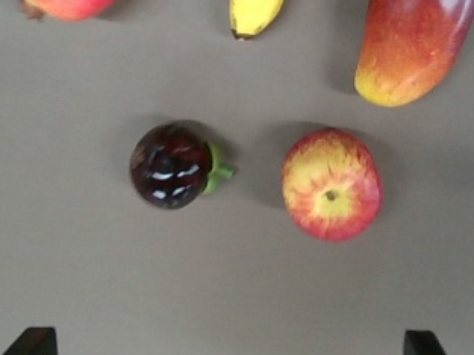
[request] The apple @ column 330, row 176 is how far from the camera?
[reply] 39.3 cm
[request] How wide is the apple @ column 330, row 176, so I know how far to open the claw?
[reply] 6.7 cm
